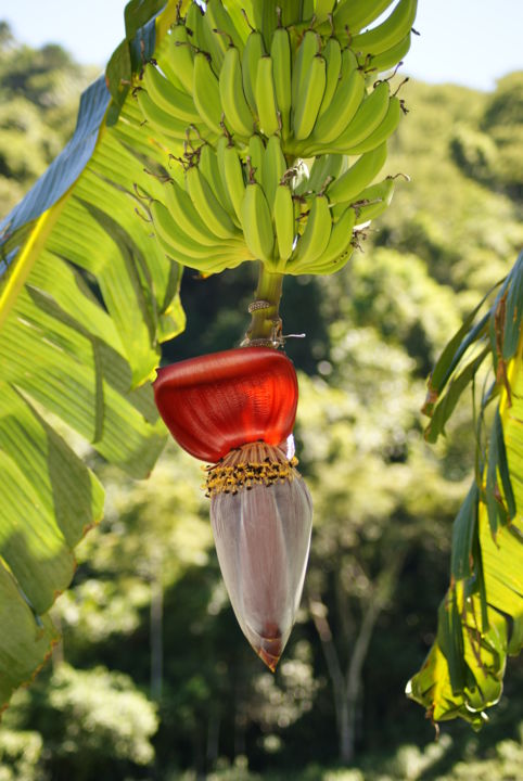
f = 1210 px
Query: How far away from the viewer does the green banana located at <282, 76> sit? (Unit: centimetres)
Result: It's 143.2 cm away.
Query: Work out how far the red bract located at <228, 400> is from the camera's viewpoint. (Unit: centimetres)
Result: The depth is 138.8 cm.
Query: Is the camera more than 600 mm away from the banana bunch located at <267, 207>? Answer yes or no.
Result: yes
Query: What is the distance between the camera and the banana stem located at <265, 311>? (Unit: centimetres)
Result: Depth: 137.8 cm.
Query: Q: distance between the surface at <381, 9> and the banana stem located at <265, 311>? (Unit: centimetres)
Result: Roughly 42.1 cm in a straight line.
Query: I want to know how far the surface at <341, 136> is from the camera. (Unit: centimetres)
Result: Looks like 151.6 cm.
